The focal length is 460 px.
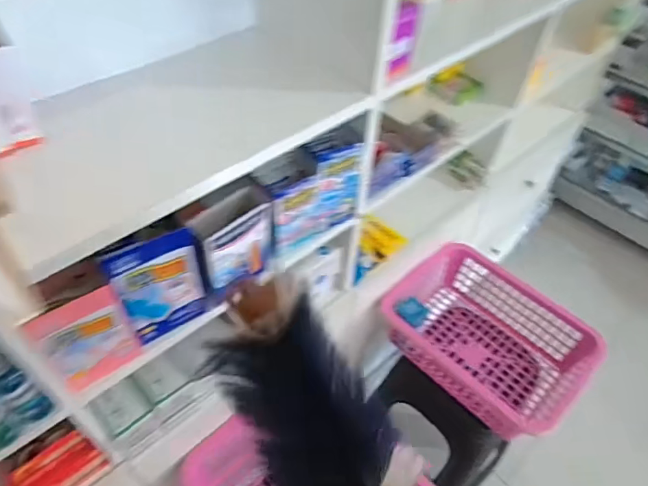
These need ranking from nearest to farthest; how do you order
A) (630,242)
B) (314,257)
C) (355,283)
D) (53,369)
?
1. (53,369)
2. (314,257)
3. (355,283)
4. (630,242)

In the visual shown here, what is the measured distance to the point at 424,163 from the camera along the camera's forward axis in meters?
0.834

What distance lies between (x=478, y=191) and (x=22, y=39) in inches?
39.34

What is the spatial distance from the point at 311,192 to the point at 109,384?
358 mm

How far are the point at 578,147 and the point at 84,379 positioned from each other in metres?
2.084

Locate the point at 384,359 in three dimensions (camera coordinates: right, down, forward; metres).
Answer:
(0.167, 0.325, 1.279)

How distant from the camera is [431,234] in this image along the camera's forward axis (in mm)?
1219

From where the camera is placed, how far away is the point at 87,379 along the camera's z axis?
0.527m

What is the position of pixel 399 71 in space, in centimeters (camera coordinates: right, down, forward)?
(10.3, -23.4, 64.2)

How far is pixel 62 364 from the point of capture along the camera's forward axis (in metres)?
0.491

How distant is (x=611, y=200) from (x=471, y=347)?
126.0 centimetres

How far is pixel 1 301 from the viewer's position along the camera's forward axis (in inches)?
13.32

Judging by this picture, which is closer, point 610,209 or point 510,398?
point 510,398

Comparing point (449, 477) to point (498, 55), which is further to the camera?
point (449, 477)

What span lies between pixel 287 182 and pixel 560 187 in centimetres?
178.4

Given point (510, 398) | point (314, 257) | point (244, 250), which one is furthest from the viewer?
point (510, 398)

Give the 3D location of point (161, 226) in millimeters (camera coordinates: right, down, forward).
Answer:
(-183, -19, 518)

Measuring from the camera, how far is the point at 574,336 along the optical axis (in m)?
1.024

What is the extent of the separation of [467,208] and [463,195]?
0.052 m

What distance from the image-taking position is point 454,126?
34.33 inches

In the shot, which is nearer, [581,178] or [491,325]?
[491,325]

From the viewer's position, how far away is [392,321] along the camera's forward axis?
1.016 metres

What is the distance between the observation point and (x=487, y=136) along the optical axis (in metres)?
1.028
